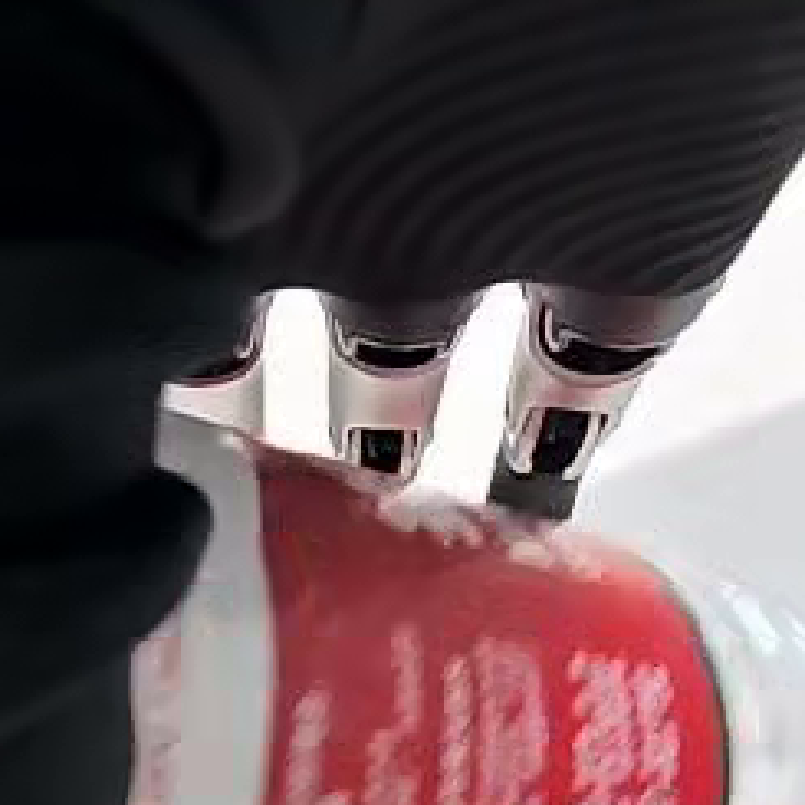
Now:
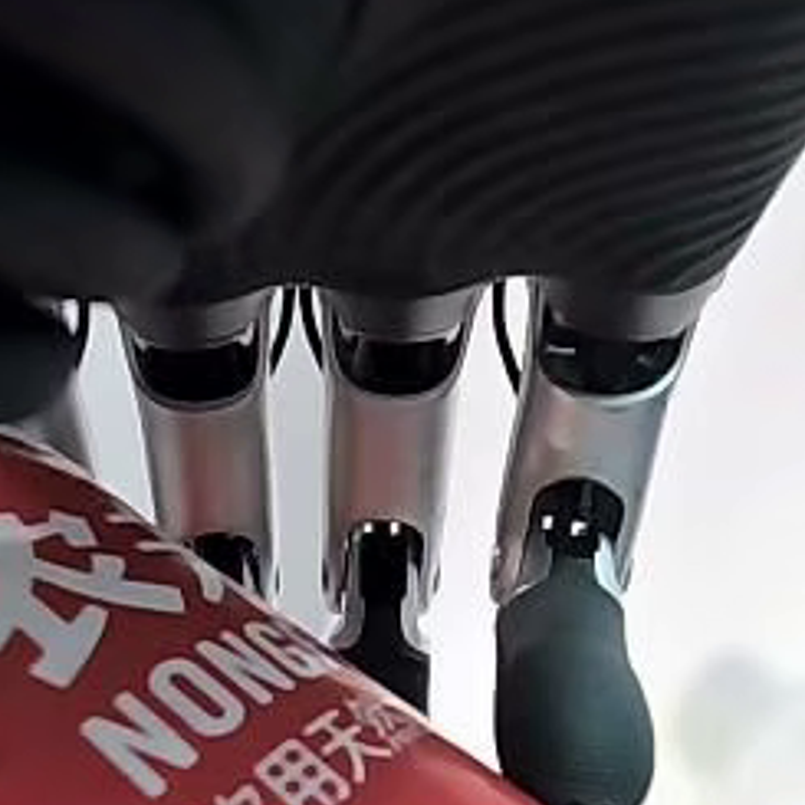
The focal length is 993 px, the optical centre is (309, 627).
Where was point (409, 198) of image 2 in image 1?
on the gripper
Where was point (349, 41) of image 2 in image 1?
on the gripper
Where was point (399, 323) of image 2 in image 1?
on the gripper
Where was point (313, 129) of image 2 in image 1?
on the gripper
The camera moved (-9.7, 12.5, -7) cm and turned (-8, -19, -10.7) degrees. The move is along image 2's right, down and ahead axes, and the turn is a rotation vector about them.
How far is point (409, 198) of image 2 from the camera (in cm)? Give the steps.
Match in image 1: it moves with the camera, so can't triangulate
Depth ≈ 6.9 cm
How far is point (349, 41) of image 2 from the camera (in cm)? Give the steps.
Match in image 1: it moves with the camera, so can't triangulate
Depth ≈ 5.2 cm
